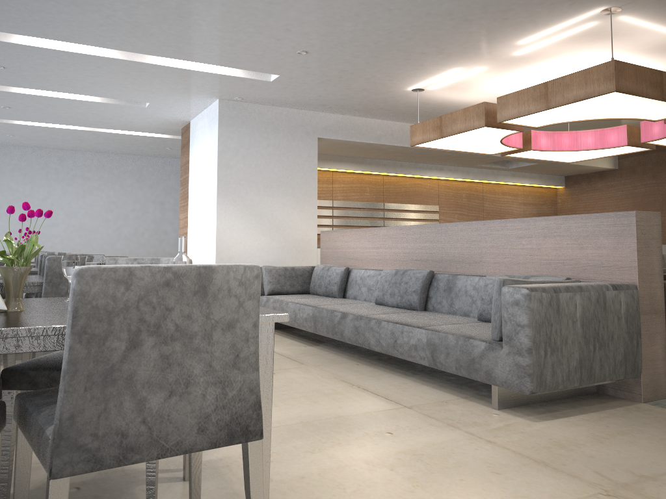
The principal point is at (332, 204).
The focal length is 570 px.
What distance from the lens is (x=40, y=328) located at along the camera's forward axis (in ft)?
3.81

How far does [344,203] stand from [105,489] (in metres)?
6.86

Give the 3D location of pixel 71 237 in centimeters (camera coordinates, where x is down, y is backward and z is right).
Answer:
(57, -983, -446)

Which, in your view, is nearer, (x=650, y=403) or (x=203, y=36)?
(x=650, y=403)

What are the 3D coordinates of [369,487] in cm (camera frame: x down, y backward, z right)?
(95, -192, 12)

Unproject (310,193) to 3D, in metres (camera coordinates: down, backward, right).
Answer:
(-0.13, -6.97, -0.27)

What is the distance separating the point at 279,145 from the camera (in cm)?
682

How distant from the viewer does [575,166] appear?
30.7 feet

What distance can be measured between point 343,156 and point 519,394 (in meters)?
5.85

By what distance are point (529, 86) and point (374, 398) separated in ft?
13.4

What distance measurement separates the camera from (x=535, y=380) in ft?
8.69

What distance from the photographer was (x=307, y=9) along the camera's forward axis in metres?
4.09

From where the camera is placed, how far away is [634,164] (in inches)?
371

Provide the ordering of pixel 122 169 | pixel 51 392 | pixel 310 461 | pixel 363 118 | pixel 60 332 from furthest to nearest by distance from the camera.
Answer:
1. pixel 122 169
2. pixel 363 118
3. pixel 310 461
4. pixel 51 392
5. pixel 60 332

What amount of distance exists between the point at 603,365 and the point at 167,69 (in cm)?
442

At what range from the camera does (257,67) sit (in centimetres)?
538

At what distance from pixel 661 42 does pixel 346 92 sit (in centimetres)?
296

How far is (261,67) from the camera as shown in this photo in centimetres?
540

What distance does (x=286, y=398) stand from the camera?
3.07m

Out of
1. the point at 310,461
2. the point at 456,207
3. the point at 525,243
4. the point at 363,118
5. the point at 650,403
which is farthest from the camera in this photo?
the point at 456,207

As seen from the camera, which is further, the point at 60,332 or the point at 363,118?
the point at 363,118

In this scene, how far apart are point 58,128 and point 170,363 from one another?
799 centimetres

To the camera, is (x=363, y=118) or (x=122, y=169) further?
(x=122, y=169)
